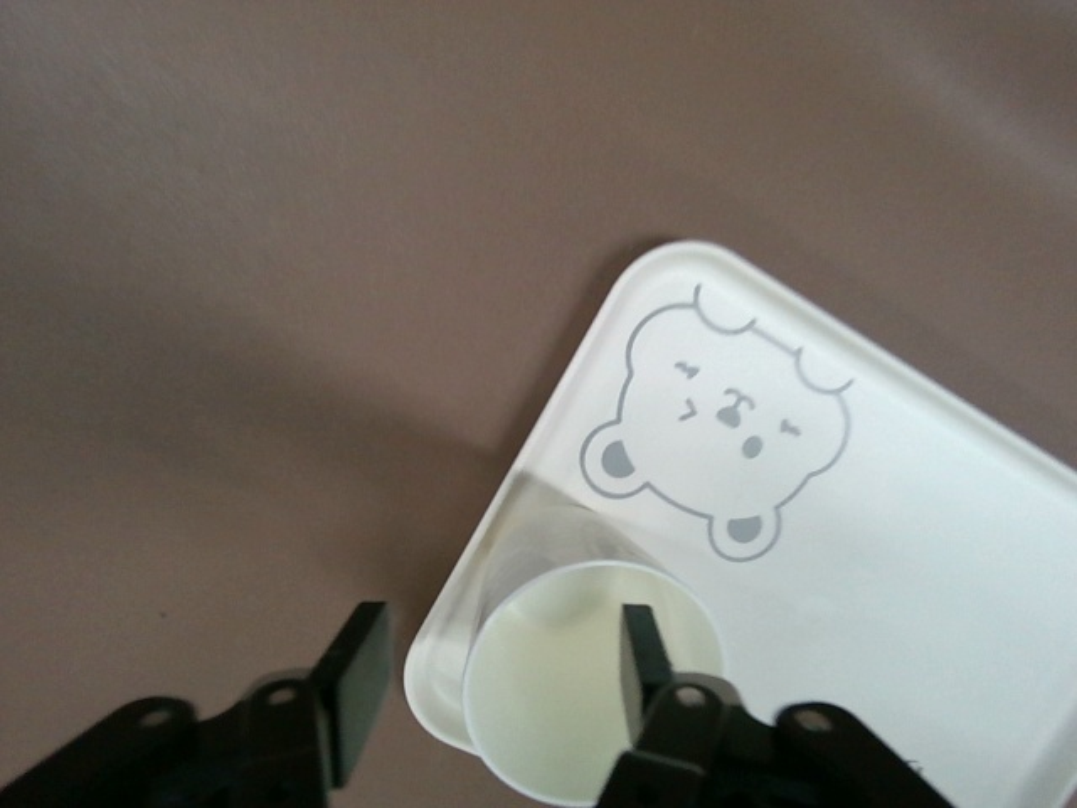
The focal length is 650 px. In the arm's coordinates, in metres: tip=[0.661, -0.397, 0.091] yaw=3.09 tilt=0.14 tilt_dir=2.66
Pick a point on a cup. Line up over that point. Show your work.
Cup: at (544, 707)
Spot straight below the gripper: (494, 592)
Gap right in the picture ≈ 0.015 m
Gap up in the picture ≈ -0.042 m
Picture right, in the arm's axes = (cos(yaw), sin(yaw)) = (cos(3.09), sin(3.09)) = (-0.999, 0.052)
Picture up, in the arm's axes = (-sin(yaw), cos(yaw)) = (-0.052, -0.999)
Move = gap right × picture right + gap up × picture up = 0.015 × (-0.999, 0.052) + (-0.042) × (-0.052, -0.999) = (-0.013, 0.043) m
Target = tip + move = (0.661, -0.397) + (-0.013, 0.043) = (0.648, -0.354) m
Length of the move = √((-0.013)² + 0.043²) = 0.045 m
Lined up to begin with (within 0.02 m)? 0.045 ≥ 0.02, so no
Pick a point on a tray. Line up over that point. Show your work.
Tray: at (872, 539)
Spot straight below the gripper: (494, 592)
Gap right in the picture ≈ 0.162 m
Gap up in the picture ≈ -0.012 m, after correcting for the viewing angle (in raw pixels, the point is above the landing spot)
Picture right, in the arm's axes = (cos(yaw), sin(yaw)) = (cos(3.09), sin(3.09)) = (-0.999, 0.052)
Picture up, in the arm's axes = (-sin(yaw), cos(yaw)) = (-0.052, -0.999)
Move = gap right × picture right + gap up × picture up = 0.162 × (-0.999, 0.052) + (-0.012) × (-0.052, -0.999) = (-0.161, 0.020) m
Target = tip + move = (0.661, -0.397) + (-0.161, 0.020) = (0.500, -0.377) m
Length of the move = √((-0.161)² + 0.020²) = 0.162 m
Lined up to begin with (within 0.02 m)? 0.162 ≥ 0.02, so no
